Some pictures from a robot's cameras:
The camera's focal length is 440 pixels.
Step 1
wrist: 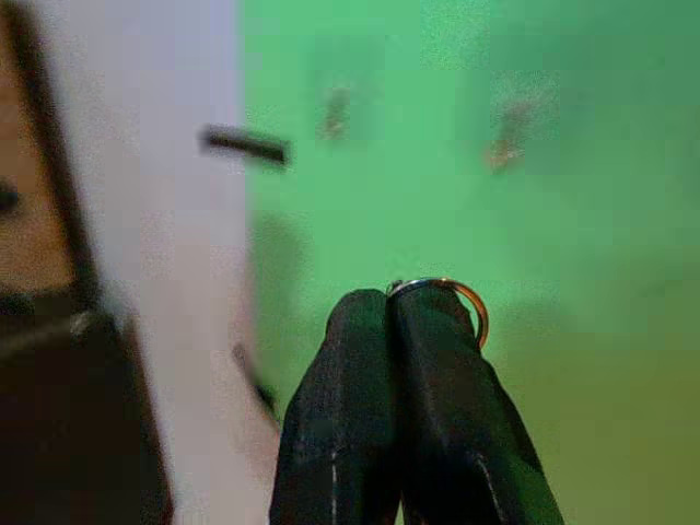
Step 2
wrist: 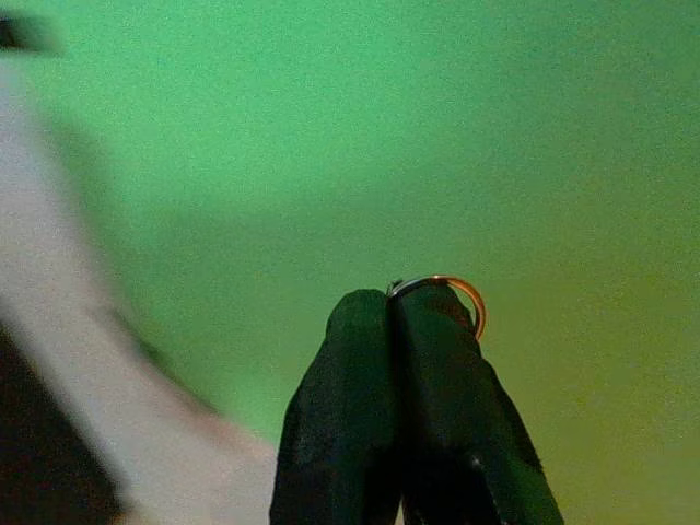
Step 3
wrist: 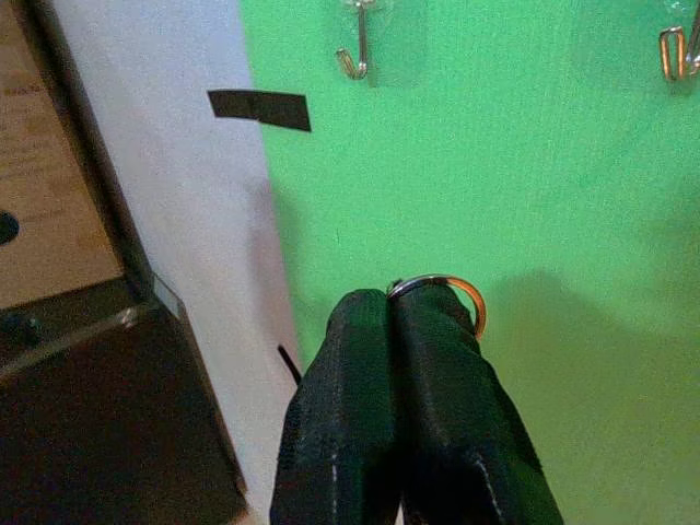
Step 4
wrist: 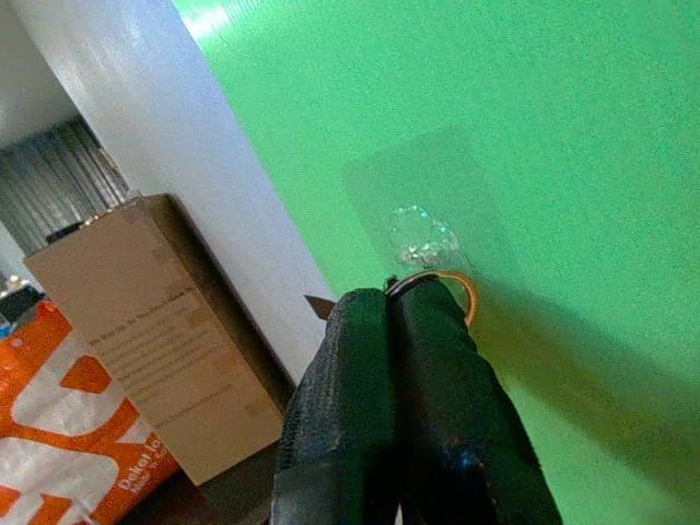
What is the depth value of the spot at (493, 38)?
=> 0.066 meters.
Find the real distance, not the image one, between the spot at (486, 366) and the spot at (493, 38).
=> 0.051 meters.
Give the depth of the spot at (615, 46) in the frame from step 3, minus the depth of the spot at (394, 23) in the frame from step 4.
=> 0.022 meters.
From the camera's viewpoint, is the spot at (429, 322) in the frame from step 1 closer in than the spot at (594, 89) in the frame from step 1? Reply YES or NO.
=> YES.
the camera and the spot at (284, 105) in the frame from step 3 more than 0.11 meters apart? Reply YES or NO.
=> YES.
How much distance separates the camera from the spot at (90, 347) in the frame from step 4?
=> 0.620 meters.
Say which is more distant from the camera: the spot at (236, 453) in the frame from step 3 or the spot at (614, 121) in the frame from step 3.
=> The spot at (236, 453) in the frame from step 3.
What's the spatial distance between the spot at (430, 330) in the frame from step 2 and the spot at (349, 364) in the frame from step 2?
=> 0.016 meters.
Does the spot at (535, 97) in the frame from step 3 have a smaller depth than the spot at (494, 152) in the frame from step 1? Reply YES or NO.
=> YES.
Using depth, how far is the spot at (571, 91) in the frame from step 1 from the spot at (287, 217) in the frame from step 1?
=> 0.190 meters.
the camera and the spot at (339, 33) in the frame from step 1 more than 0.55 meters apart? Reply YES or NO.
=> NO.
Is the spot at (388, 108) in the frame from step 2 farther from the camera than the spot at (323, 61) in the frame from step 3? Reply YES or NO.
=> NO.
